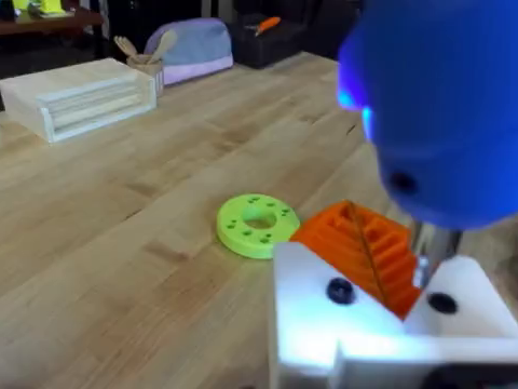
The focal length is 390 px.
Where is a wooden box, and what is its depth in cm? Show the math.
Pixel: (67, 101)
Edge pixels: (8, 114), (154, 85)
Size in pixels = √((154 - 8)² + (114 - 85)²) = 149 px
Real size ≈ 21.5 cm
Depth = focal length × real size / size in pixels = 390 × 21.5 / 149 = 56.3 cm
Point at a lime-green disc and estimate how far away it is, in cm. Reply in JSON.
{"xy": [257, 219], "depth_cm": 44.2}
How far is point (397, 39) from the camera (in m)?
0.086
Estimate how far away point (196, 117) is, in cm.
65.4
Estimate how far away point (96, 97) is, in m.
0.585
